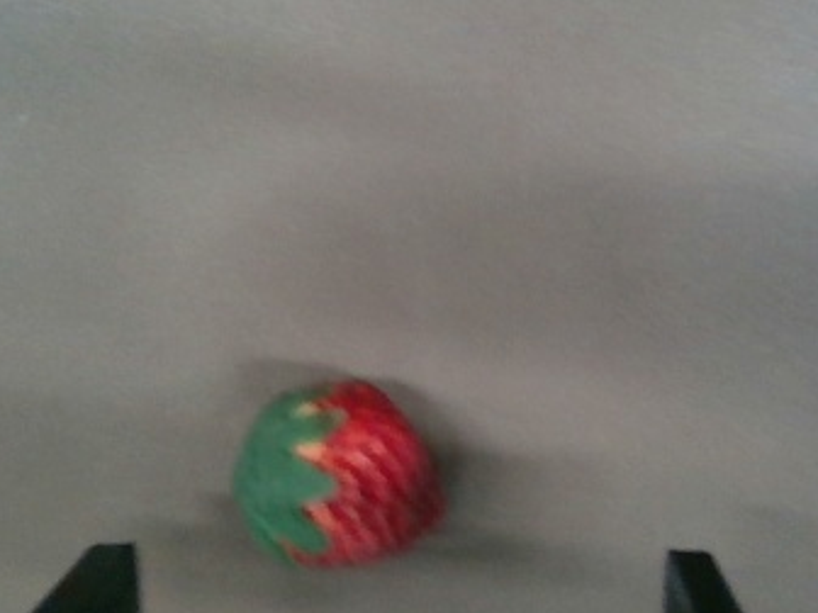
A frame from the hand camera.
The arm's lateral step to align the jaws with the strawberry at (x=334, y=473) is 1.2 cm to the left.
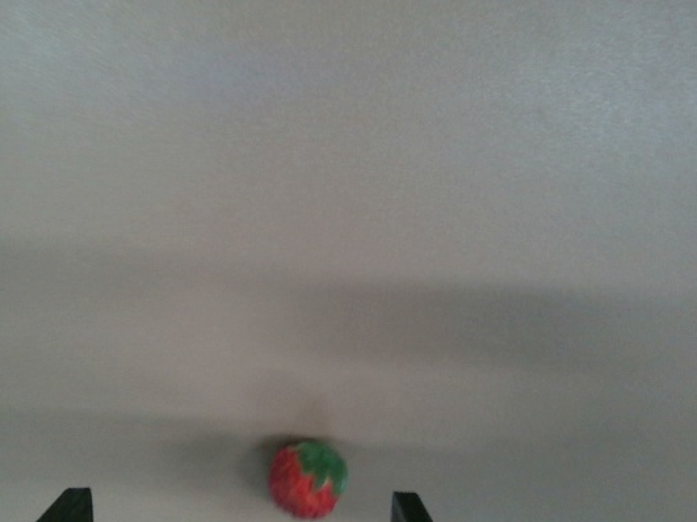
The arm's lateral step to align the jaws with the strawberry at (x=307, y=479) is 2.3 cm to the right.
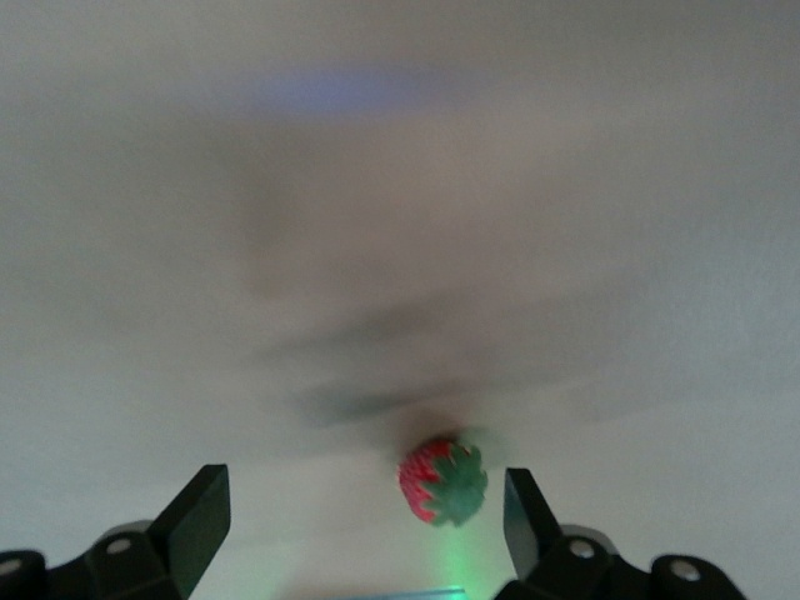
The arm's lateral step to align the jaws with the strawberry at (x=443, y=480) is 2.5 cm to the right.
